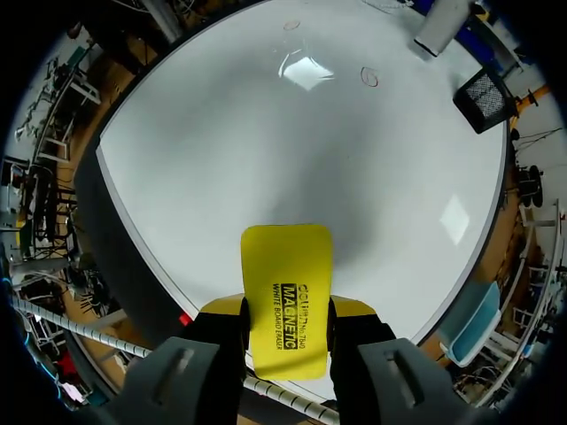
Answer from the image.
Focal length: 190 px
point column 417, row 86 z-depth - 16.4 centimeters
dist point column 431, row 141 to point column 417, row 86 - 9.3 centimeters
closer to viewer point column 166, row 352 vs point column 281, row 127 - point column 166, row 352
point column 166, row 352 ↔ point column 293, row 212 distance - 14.1 centimeters
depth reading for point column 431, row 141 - 16.1 centimeters
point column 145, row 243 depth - 17.0 centimeters
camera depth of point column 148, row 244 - 17.0 centimeters
